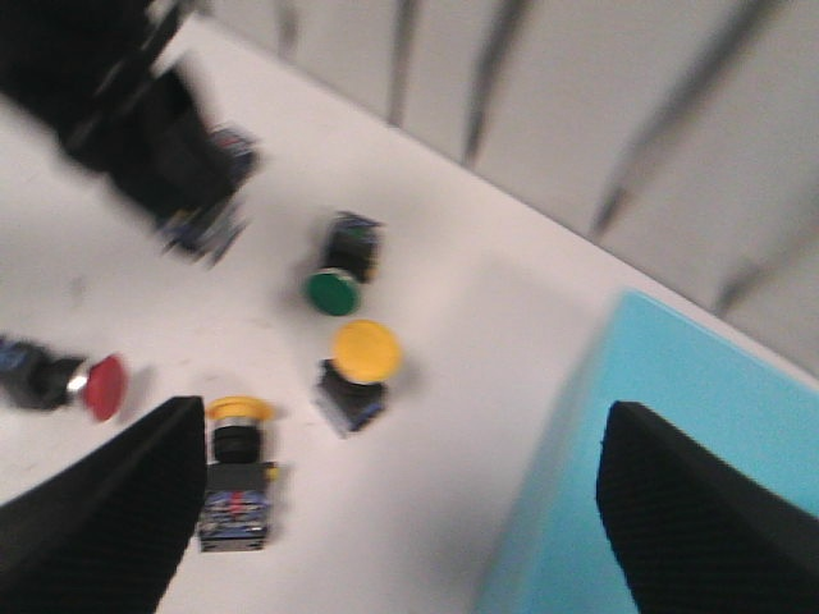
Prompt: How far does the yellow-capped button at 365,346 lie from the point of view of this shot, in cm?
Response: About 34.7 centimeters from the camera.

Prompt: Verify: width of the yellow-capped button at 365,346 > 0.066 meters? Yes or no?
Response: no

